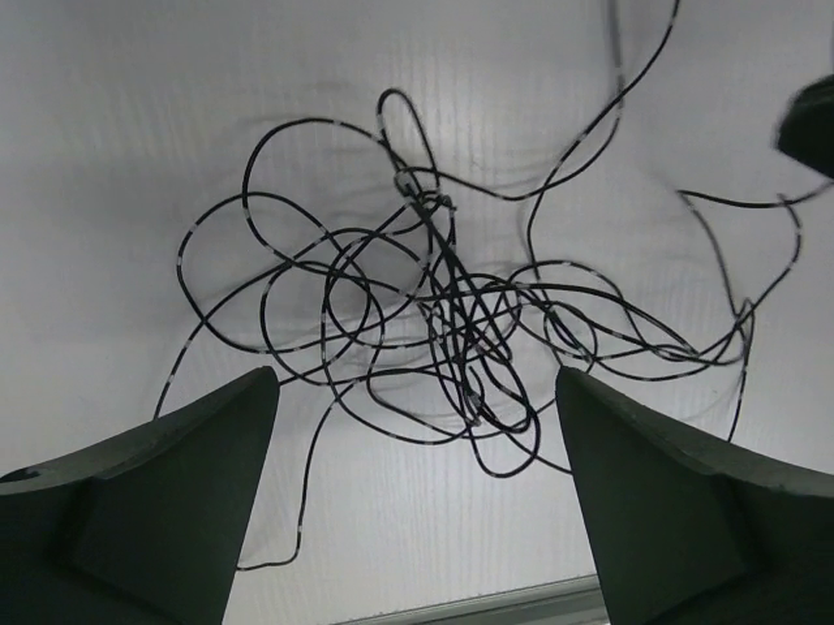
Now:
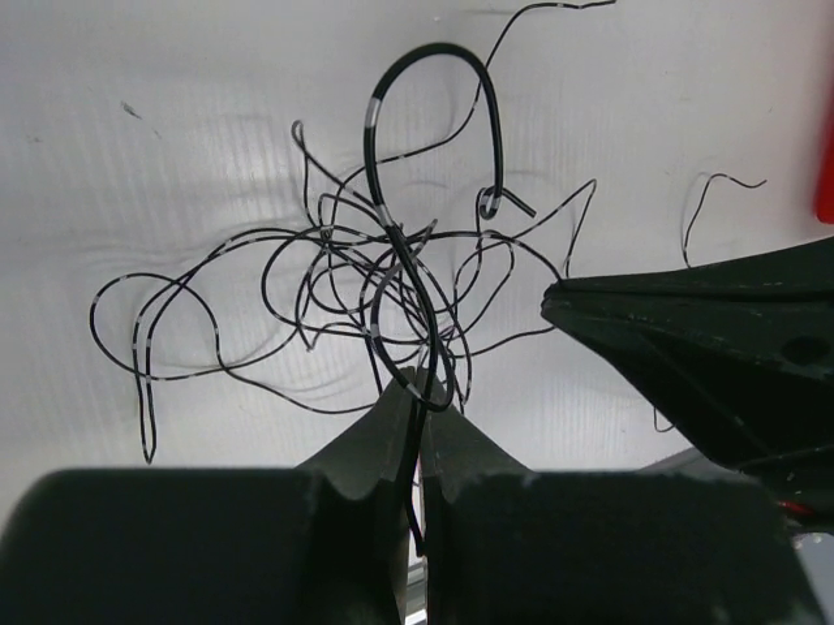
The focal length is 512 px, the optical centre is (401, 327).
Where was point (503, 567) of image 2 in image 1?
on the gripper
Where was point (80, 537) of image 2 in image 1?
on the gripper
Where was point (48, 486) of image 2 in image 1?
on the gripper
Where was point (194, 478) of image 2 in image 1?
on the gripper
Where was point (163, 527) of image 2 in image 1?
on the gripper
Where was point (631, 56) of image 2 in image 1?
out of view
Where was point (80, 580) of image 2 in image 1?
on the gripper
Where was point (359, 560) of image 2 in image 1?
on the gripper
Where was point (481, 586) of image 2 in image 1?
on the gripper
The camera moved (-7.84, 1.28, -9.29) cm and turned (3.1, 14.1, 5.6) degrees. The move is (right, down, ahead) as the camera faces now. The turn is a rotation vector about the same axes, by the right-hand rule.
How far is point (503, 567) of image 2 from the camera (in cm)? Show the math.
Match in image 1: it moves with the camera, so can't triangulate
Depth by eye ≈ 2.9 cm
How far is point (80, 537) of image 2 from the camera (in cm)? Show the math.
Match in image 1: it moves with the camera, so can't triangulate
Depth by eye ≈ 3.1 cm
